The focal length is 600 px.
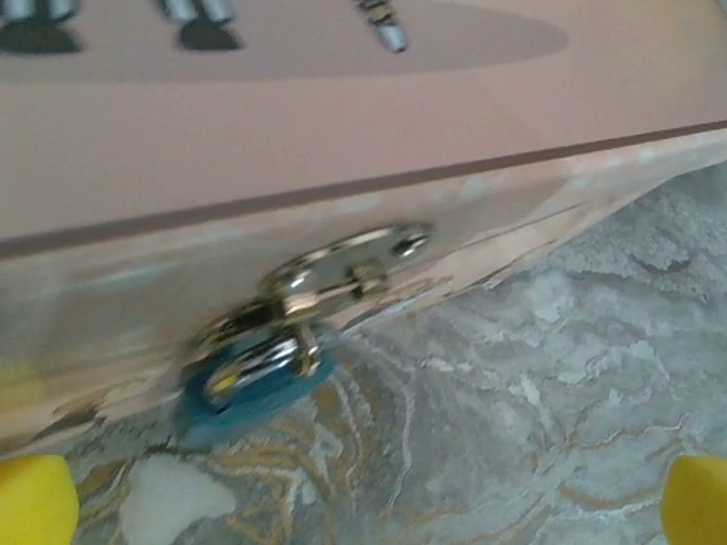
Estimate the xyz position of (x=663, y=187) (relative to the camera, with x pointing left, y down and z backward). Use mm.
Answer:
(-134, -38, -267)

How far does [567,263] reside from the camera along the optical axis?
20.9 centimetres

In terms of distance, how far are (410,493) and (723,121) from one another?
0.102m

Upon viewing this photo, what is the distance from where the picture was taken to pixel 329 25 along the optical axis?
67 millimetres

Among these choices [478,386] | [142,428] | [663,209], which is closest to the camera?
[142,428]

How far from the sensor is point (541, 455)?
16.7 centimetres

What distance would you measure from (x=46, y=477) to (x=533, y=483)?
0.400ft

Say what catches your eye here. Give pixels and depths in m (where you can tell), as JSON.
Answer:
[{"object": "table", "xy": [550, 402], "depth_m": 0.177}, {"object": "pink tin", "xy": [321, 96], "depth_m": 0.062}, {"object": "metal hasp", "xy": [344, 264]}]

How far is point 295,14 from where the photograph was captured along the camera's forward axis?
0.065 m

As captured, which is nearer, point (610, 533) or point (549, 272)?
point (610, 533)

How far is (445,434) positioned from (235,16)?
0.121 metres

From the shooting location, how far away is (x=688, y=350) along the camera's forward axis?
0.223 meters

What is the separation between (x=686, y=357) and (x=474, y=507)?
4.68 inches

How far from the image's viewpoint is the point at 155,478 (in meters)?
0.117

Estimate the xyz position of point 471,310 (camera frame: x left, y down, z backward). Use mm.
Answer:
(-32, 11, -177)

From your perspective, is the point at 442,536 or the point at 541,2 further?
the point at 442,536

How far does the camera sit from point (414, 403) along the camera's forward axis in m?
0.154

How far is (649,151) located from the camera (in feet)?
0.296
